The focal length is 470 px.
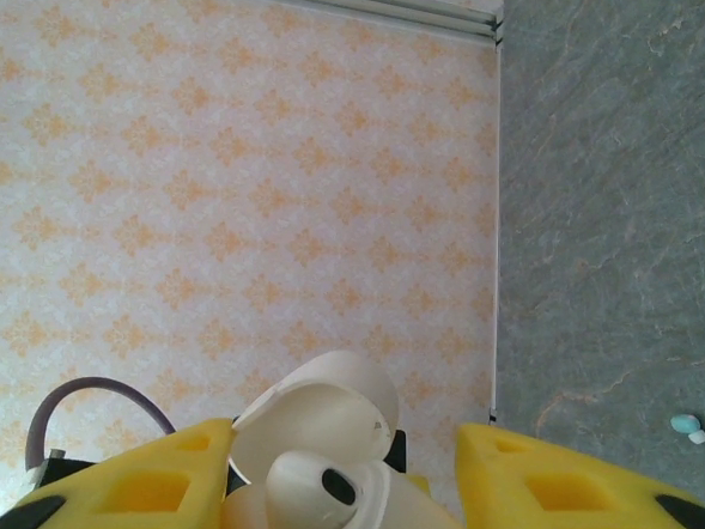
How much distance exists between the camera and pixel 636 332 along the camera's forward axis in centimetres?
44.9

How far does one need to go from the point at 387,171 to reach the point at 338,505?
72.0cm

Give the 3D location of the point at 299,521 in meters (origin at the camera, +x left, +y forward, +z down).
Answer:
(0.008, 0.069, 0.038)

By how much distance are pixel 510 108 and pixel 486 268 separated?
259 mm

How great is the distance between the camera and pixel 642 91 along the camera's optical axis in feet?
1.505

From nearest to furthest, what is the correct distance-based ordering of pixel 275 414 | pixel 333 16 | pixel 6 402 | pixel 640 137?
pixel 275 414 < pixel 640 137 < pixel 6 402 < pixel 333 16

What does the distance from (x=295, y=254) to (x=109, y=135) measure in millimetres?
311

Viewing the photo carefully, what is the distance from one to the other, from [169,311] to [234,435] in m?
0.630

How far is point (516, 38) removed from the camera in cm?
68.7

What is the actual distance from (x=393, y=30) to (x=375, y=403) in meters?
0.808

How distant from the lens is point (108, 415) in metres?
0.638

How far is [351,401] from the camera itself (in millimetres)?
91

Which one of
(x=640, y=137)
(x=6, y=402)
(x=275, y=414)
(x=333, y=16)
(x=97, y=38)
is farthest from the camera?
(x=333, y=16)

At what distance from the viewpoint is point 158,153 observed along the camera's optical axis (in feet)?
2.222

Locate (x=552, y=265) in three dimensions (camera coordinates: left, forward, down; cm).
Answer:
(-24.9, 57.8, 0.1)

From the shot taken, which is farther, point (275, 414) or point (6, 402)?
point (6, 402)

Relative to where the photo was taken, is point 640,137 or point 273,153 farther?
point 273,153

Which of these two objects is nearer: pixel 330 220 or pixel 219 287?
pixel 219 287

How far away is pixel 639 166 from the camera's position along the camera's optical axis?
0.456 meters

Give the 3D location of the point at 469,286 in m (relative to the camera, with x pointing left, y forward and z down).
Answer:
(-0.196, 0.781, 0.037)

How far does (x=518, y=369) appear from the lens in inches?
24.92

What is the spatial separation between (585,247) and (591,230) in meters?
0.020

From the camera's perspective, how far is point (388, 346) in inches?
29.12
